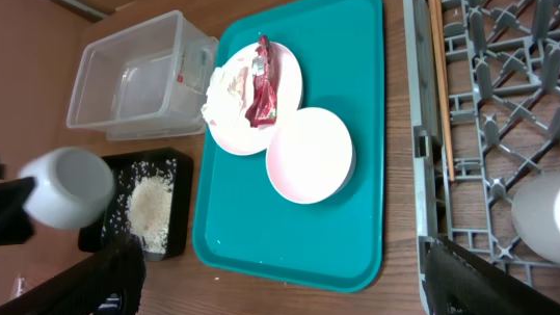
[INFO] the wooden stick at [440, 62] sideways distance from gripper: right: 0.173 m
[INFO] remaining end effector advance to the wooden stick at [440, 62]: 0.304 m
